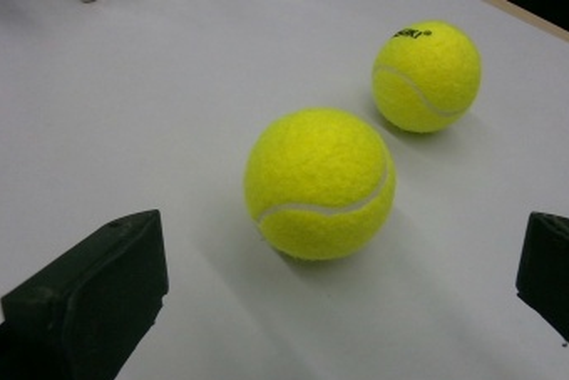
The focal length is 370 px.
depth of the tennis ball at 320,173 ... 0.132 m
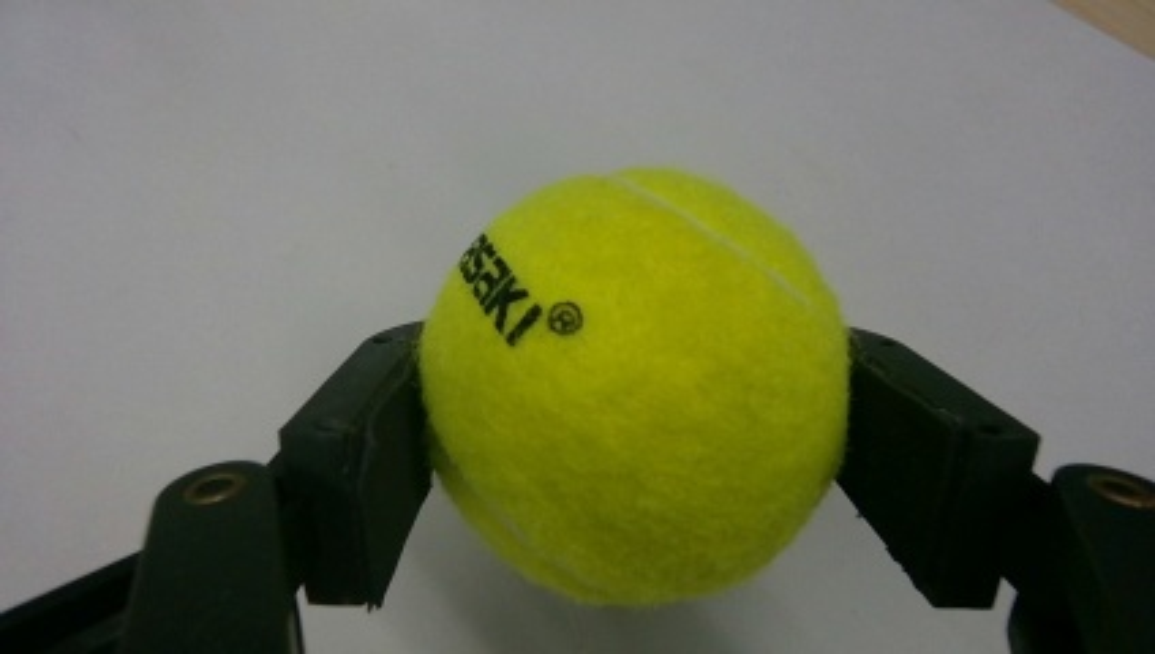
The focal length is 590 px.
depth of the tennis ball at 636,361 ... 0.067 m
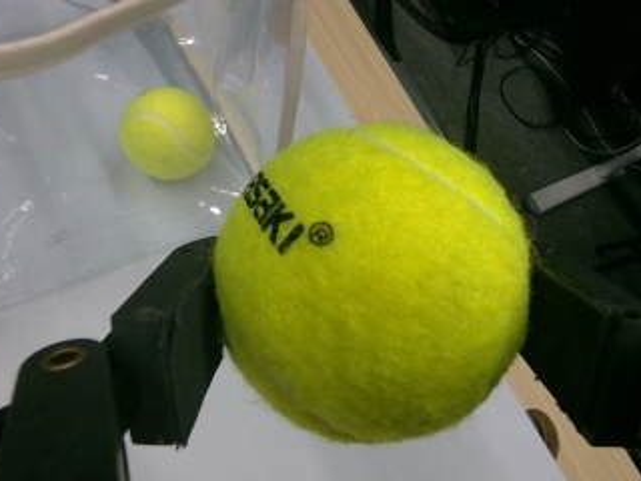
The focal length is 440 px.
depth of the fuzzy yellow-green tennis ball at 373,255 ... 0.069 m
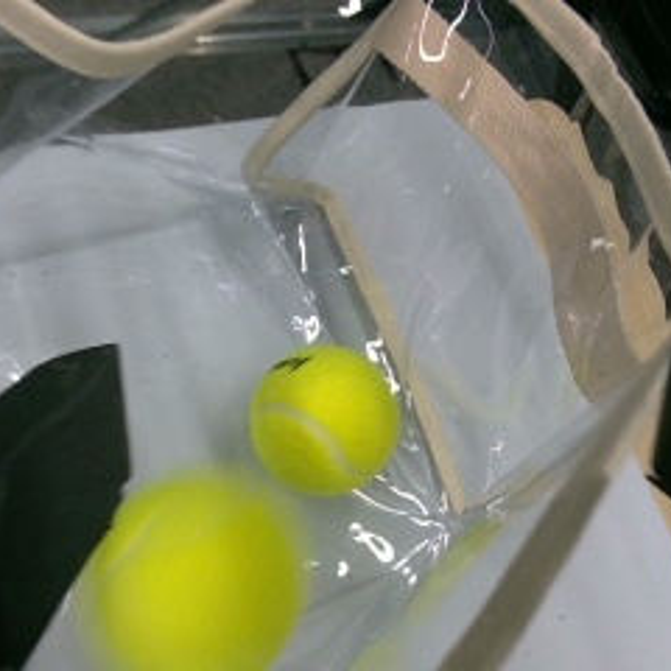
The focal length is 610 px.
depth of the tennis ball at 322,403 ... 0.250 m
